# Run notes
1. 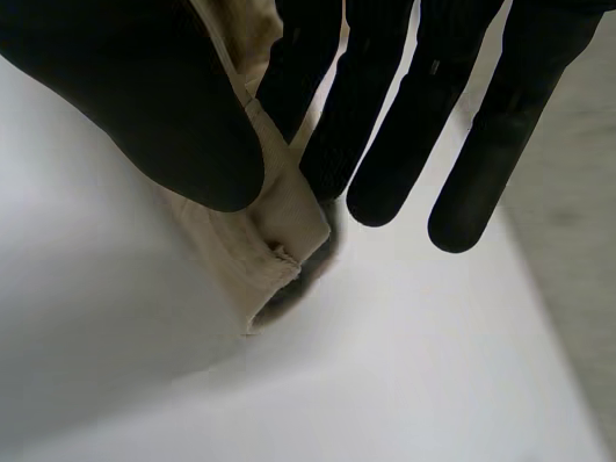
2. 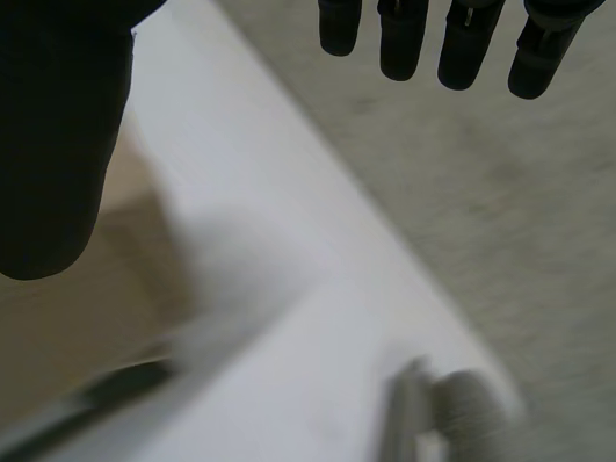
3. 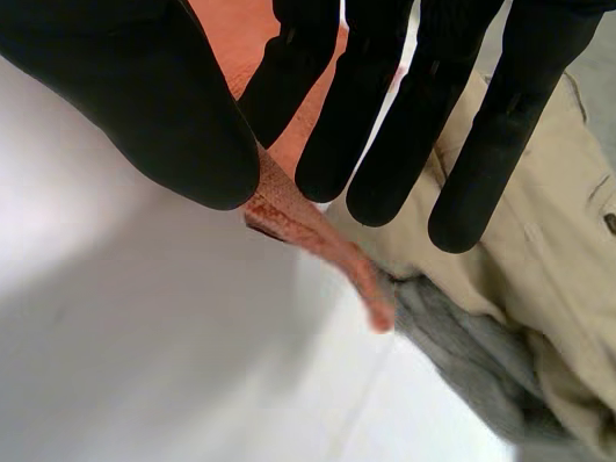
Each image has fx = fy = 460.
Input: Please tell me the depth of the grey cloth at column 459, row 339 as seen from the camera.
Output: The depth is 28.2cm.
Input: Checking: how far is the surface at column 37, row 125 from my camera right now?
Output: It's roughly 21.6cm from the lens.
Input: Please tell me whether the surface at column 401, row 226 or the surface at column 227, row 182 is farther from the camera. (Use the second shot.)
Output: That's the surface at column 401, row 226.
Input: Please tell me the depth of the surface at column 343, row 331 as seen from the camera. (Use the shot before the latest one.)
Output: I'd estimate 36.3cm.
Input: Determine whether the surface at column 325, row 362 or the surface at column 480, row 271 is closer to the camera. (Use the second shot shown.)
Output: It looks like the surface at column 325, row 362 is nearer.
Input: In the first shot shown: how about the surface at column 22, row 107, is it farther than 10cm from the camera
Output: yes
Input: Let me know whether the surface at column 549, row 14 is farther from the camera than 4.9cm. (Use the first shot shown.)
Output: yes
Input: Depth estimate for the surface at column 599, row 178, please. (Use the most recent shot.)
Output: It's 32.8cm away.
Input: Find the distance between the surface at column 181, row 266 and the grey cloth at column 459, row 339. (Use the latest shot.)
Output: It comes to 17.4cm.
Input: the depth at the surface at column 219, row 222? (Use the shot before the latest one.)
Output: The camera is 32.4cm from the surface at column 219, row 222.
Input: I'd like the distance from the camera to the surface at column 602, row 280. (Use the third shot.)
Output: Roughly 24.2cm.
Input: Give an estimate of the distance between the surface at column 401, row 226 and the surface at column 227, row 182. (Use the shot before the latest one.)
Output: Close to 32.4cm.
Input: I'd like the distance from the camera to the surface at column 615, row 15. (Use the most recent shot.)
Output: Roughly 52.0cm from the viewpoint.
